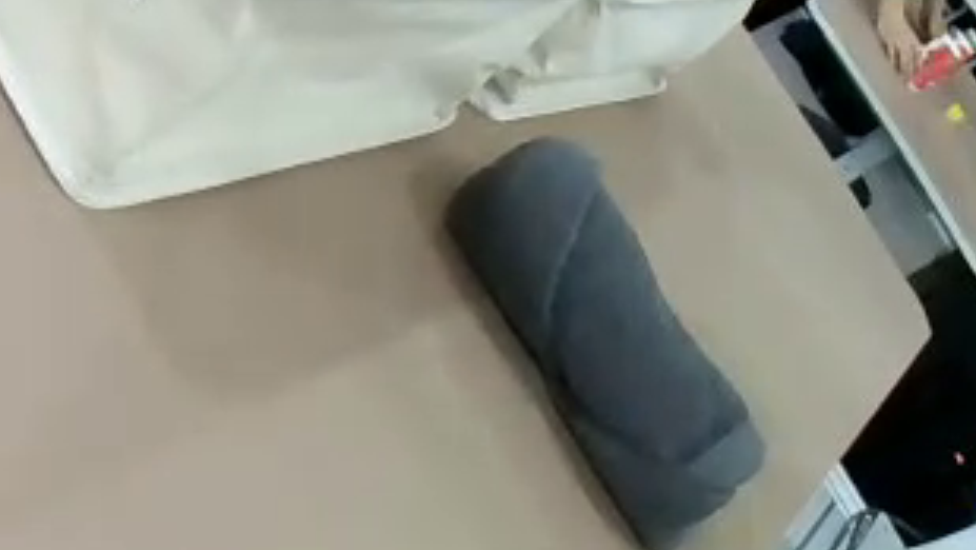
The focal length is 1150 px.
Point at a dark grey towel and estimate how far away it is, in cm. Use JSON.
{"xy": [661, 425], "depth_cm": 56.3}
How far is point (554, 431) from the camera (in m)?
0.59
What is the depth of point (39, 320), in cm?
39.8
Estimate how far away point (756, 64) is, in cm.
111.1
